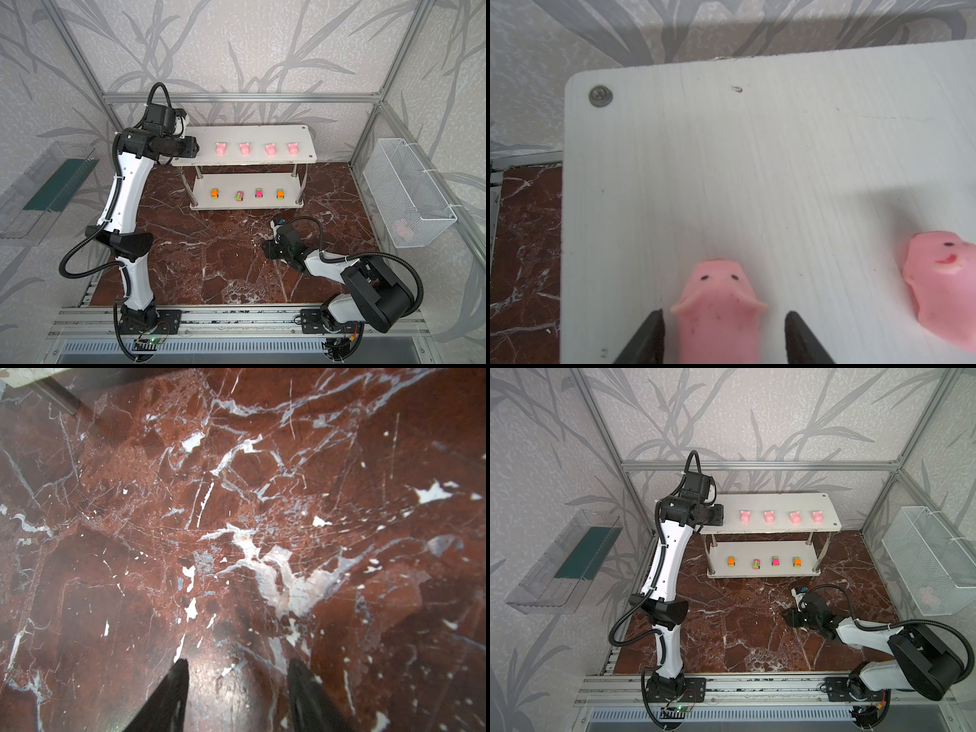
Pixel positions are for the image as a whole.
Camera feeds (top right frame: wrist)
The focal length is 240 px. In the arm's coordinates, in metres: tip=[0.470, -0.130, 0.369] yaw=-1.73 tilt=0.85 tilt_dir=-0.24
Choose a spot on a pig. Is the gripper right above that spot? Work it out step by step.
Pig: pixel (719, 333)
Where the gripper would land: (726, 327)
Offset right in the picture ≈ -0.004 m
Offset up in the picture ≈ 0.000 m
Picture right, in the arm's axes = (cos(yaw), sin(yaw)) = (cos(-1.73), sin(-1.73)) = (-0.159, -0.987)
Picture up, in the arm's axes = (-sin(yaw), cos(yaw)) = (0.987, -0.159)
Move = offset right × picture right + offset up × picture up = -0.004 × (-0.159, -0.987) + 0.000 × (0.987, -0.159) = (0.001, 0.004) m
Target = tip + move = (0.470, -0.130) + (0.001, 0.004) = (0.471, -0.126) m
Distance to move = √(0.001² + 0.004²) = 0.004 m
Lined up (within 0.02 m)? 0.004 < 0.02, so yes
